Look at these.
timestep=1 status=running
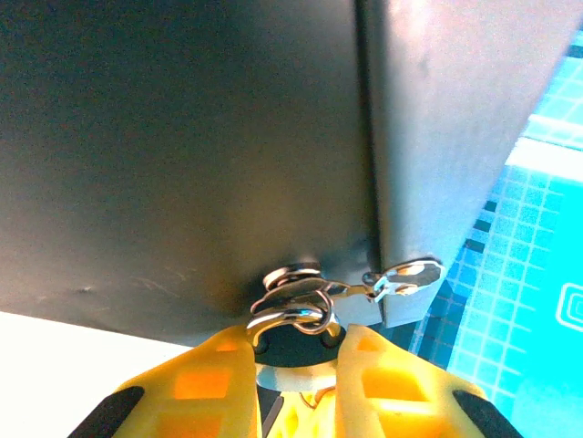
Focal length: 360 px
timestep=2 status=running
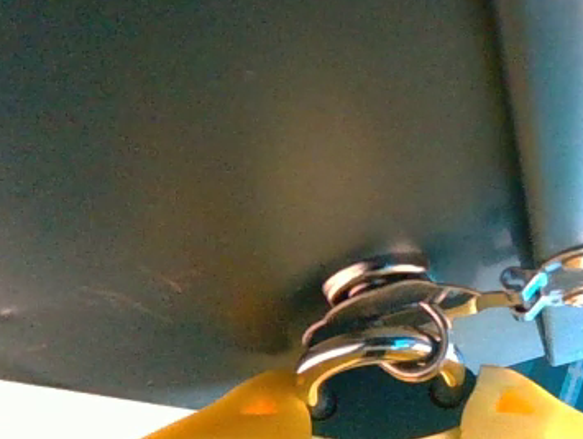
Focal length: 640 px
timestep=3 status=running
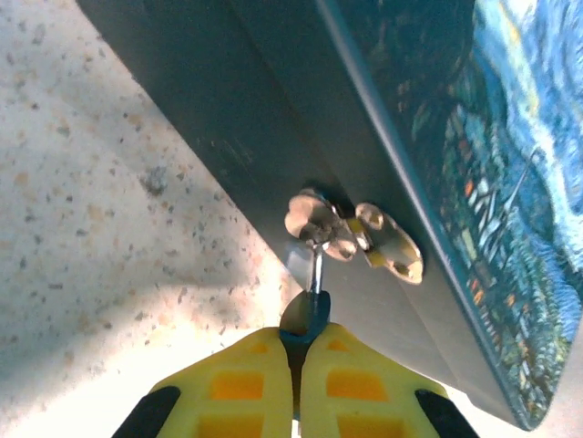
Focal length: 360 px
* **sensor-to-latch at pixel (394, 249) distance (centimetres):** 7.0
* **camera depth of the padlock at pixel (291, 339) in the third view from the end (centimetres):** 8.3
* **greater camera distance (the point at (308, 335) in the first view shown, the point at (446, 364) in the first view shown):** point at (446, 364) in the first view shown
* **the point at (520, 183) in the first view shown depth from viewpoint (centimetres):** 68.6
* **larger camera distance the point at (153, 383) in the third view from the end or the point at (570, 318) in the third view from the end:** point at (570, 318) in the third view from the end
